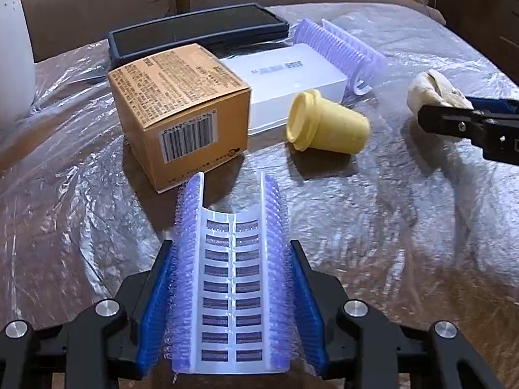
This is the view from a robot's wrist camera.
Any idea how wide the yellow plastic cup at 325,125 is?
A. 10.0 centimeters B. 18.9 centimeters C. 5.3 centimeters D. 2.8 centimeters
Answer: D.
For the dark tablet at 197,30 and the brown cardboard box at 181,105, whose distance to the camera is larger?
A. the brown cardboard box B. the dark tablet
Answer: B.
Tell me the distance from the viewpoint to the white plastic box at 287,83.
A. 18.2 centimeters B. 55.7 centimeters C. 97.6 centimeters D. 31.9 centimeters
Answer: A.
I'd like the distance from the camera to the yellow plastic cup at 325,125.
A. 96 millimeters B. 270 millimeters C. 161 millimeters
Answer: C.
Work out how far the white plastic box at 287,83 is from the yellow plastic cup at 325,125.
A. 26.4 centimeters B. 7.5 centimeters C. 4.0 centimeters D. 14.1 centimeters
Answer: C.
